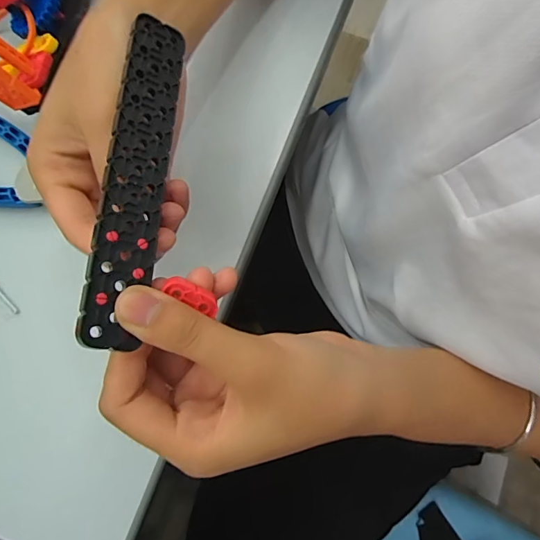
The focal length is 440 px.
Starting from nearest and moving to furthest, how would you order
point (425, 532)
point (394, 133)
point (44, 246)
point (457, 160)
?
point (457, 160) → point (394, 133) → point (44, 246) → point (425, 532)

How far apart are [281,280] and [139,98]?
1.047ft

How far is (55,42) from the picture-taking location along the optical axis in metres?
0.286

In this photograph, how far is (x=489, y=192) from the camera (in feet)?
0.665

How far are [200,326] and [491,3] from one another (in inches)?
6.61

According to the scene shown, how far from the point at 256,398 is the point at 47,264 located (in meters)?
0.189

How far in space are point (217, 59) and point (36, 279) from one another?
19.4 centimetres

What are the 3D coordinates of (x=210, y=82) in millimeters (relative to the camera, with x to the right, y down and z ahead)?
(-42, -132, 311)

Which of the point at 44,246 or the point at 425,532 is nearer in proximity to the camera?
the point at 44,246

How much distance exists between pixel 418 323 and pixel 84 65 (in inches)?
9.55

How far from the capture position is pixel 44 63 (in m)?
0.279

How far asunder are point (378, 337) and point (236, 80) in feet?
0.729

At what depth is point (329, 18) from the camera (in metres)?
0.323

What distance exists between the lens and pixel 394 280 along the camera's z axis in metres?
0.305

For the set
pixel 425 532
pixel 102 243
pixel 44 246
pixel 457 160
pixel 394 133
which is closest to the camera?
pixel 102 243

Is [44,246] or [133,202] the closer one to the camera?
[133,202]

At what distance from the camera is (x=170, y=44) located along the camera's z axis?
0.686ft

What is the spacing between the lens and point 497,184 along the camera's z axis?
19.8 centimetres

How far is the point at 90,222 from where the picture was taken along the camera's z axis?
204mm

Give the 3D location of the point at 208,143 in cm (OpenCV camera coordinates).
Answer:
(-4.3, -8.9, 31.1)

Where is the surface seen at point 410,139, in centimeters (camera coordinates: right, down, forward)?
(7.2, -6.7, 22.7)

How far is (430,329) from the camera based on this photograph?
283 millimetres

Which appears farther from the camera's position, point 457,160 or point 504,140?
point 457,160
